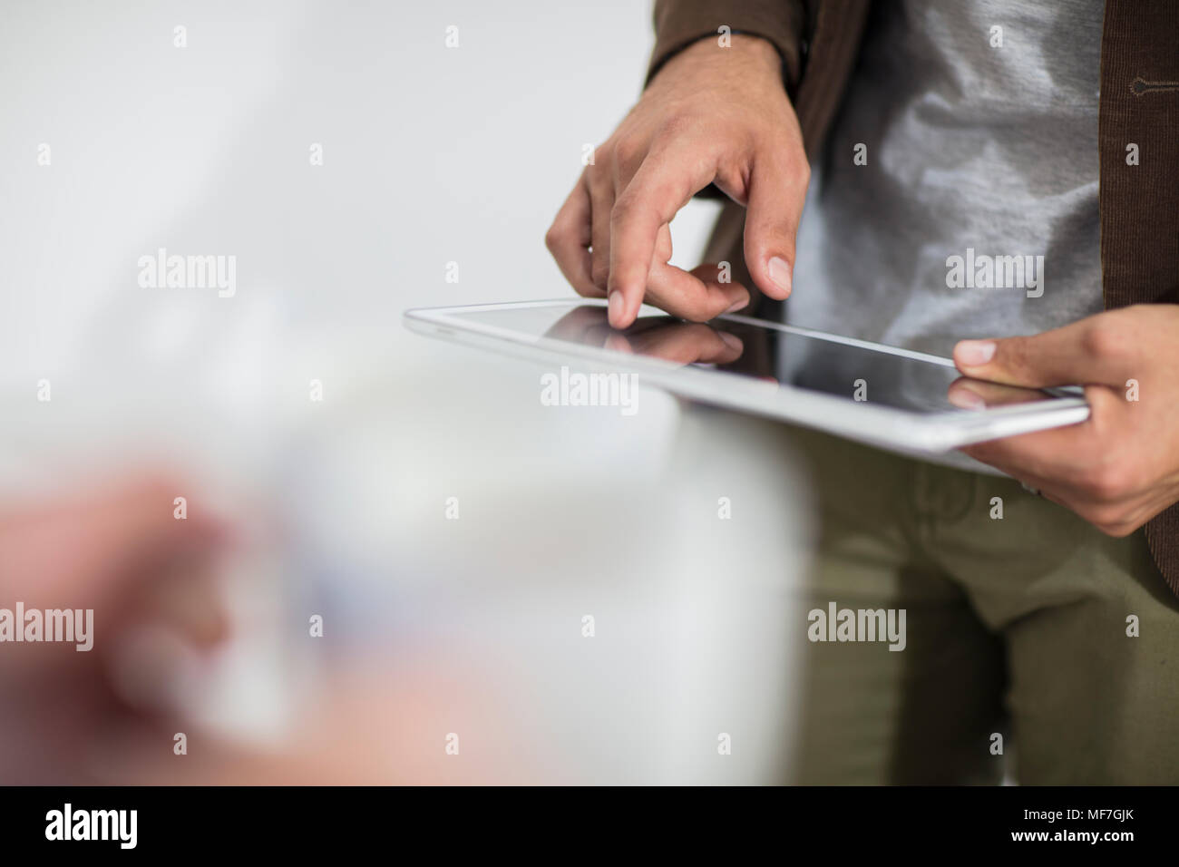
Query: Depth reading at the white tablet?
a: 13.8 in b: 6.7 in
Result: a
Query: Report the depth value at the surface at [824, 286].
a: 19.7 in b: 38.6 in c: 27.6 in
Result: a
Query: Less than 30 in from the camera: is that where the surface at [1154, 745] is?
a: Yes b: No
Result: a
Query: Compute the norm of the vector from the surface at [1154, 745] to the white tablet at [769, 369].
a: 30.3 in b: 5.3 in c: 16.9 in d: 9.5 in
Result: d
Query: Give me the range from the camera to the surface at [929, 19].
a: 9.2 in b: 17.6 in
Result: b
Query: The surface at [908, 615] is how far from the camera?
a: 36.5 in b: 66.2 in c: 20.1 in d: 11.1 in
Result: c
